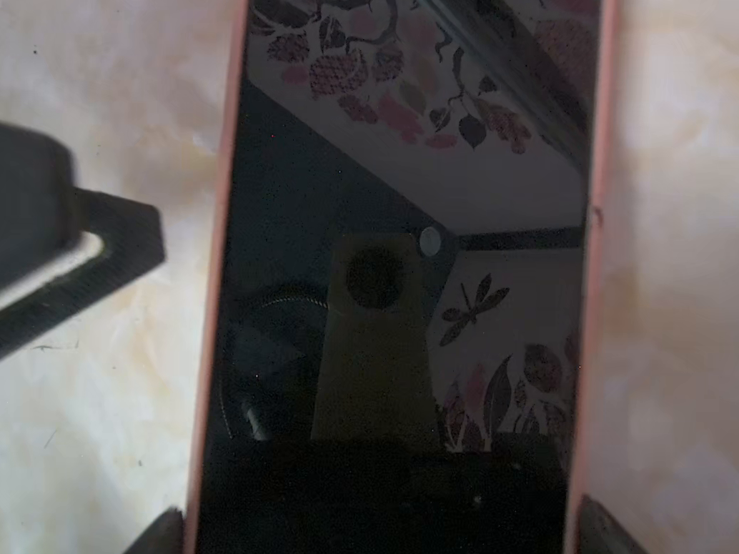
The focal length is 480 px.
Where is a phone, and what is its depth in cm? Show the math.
Position in the image: (387, 482)
Edge pixels: (215, 240), (592, 272)
Apparent span = sqrt((592 - 215)**2 + (272 - 240)**2) = 378 px
Real span ~ 7.3 cm
Distance = focal length * real span / apparent span = 480 * 7.3 / 378 = 9.3 cm
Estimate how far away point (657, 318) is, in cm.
9.3
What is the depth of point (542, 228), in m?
0.09
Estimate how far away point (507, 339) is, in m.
0.09
